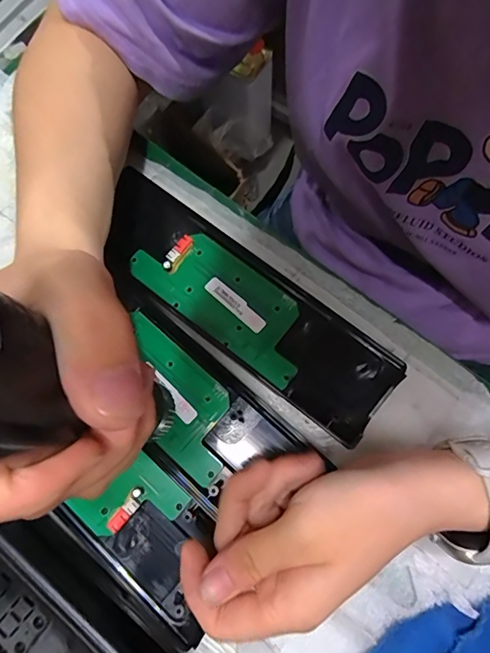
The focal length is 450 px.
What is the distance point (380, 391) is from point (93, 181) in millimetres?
210

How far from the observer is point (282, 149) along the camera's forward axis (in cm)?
120.6

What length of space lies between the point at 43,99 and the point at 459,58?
224mm

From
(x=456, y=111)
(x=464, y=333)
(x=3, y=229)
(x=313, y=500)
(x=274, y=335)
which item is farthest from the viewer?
(x=464, y=333)

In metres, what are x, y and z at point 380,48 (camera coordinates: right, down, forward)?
(0.066, -0.136, 0.219)

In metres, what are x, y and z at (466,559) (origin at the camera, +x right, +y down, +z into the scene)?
(0.109, 0.115, 0.220)

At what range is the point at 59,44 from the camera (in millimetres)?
277

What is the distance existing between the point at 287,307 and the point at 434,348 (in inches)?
4.08

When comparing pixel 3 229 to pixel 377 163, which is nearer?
pixel 377 163

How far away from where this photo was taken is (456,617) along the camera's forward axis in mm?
257

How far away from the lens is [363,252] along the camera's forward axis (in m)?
0.402

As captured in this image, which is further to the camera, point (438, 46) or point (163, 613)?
point (163, 613)

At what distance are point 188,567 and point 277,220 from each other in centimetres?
41.1

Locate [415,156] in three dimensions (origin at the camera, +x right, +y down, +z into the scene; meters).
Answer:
(0.096, -0.096, 0.253)

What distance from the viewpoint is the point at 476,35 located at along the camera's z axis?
19.5 centimetres

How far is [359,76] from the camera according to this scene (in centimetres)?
23.6

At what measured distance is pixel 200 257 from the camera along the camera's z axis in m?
0.310

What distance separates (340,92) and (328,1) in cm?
4.2

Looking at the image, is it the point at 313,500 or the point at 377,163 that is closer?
the point at 313,500

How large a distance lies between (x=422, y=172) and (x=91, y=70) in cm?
20.5

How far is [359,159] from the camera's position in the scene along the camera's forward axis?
265 millimetres

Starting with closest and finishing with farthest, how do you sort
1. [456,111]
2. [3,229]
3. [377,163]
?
[456,111] < [377,163] < [3,229]

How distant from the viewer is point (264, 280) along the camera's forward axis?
305 mm
